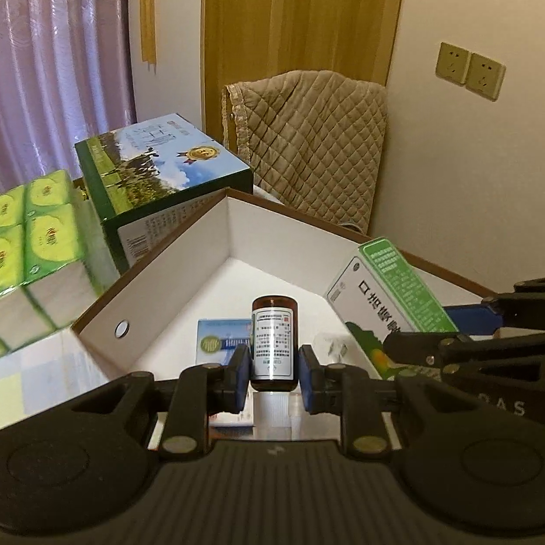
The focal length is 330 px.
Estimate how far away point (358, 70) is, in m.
0.650
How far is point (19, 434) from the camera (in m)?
0.049
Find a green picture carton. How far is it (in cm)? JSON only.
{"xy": [157, 161], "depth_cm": 40.2}
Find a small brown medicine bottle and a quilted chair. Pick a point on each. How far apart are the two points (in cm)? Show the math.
Small brown medicine bottle: pixel (274, 339), depth ~ 13.9 cm
Quilted chair: pixel (309, 140), depth ~ 63.8 cm
Gap across the image ~ 31.5 cm
Depth gap = 63.8 - 13.9 = 49.9 cm
Straight-line distance = sqrt(gap across the image**2 + depth gap**2) = sqrt(31.5**2 + 49.9**2) = 59.0 cm
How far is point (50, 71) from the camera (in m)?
0.808
